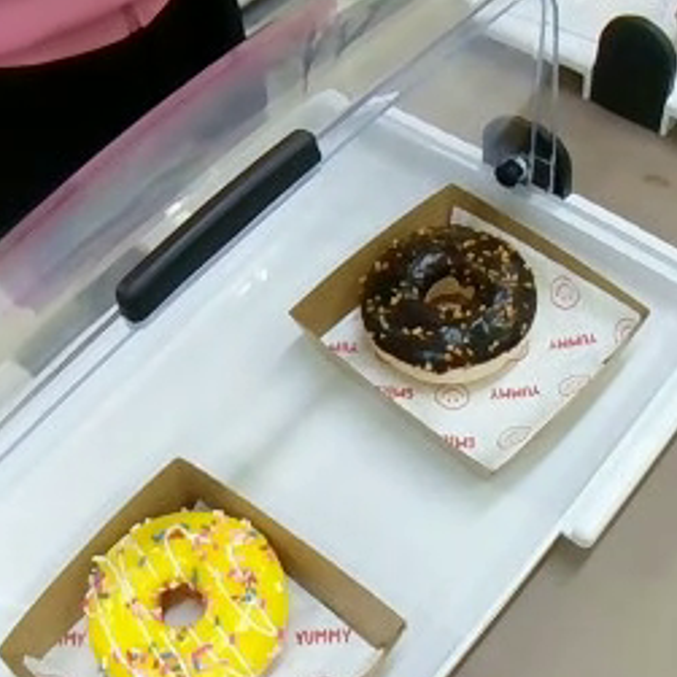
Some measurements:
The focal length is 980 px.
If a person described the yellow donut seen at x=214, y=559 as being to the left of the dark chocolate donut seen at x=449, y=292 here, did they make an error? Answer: No
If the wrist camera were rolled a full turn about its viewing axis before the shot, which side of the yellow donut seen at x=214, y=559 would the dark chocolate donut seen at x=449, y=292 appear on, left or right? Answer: Right
